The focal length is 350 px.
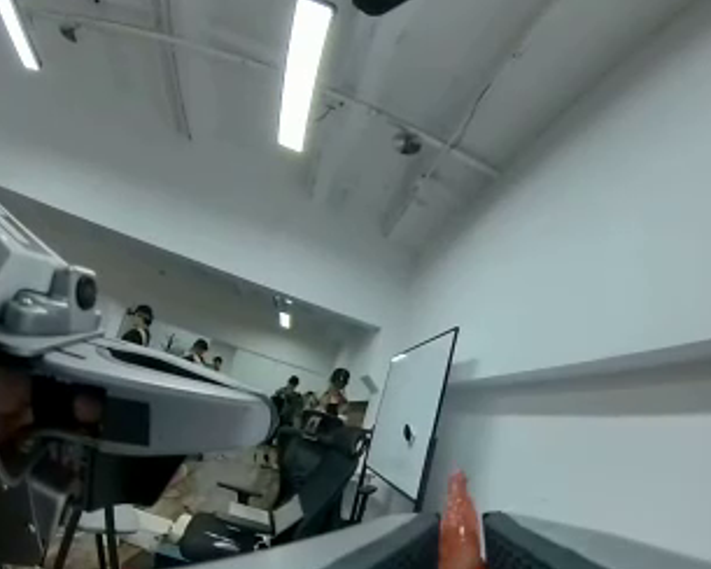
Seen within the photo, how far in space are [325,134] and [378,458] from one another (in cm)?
261.2

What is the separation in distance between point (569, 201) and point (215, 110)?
333.5 centimetres

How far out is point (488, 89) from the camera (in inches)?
69.72

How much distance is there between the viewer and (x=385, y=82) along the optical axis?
7.615 feet

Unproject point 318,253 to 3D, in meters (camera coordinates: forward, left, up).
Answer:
(3.793, 0.387, 0.327)

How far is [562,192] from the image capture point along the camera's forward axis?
1.461 metres

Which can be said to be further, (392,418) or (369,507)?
(369,507)

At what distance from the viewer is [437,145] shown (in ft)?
7.751

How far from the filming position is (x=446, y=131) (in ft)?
8.091

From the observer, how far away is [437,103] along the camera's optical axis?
230.2 centimetres

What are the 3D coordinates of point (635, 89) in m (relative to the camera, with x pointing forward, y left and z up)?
(1.155, -1.125, 0.918)

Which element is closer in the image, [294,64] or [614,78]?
[614,78]

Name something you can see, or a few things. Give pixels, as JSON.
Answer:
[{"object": "shrimp", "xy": [460, 563]}]

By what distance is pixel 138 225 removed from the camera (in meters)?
3.648

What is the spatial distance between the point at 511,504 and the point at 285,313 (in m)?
4.762

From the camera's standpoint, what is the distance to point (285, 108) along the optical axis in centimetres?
232.7

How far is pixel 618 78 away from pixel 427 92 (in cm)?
123.5

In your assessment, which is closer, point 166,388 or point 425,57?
point 166,388
